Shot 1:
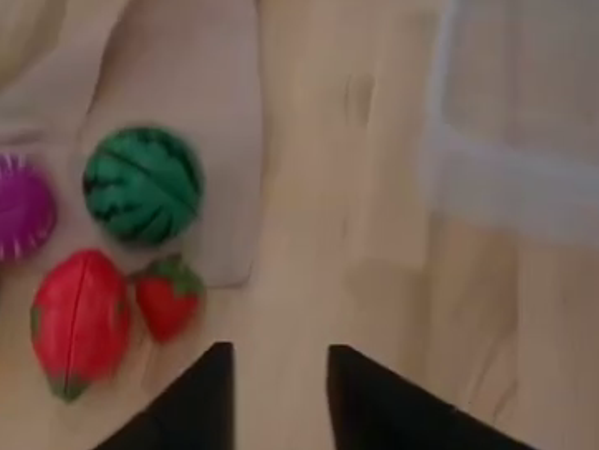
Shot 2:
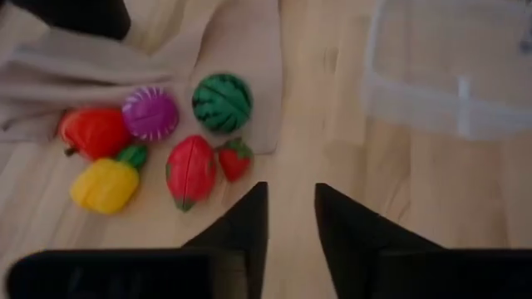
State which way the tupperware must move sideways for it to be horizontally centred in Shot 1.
left

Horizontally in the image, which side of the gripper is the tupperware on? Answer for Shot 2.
right

